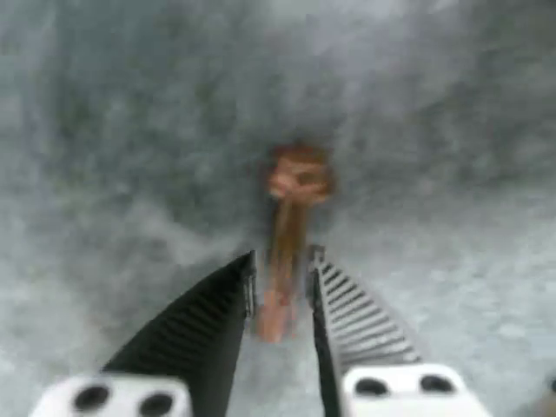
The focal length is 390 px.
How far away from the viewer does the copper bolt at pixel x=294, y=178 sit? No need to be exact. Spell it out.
eleven centimetres
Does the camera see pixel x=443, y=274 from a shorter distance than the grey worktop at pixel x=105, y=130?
no
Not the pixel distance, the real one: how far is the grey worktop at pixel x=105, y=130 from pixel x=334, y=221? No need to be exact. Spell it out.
seven centimetres
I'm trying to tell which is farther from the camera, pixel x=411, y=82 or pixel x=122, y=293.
pixel x=122, y=293
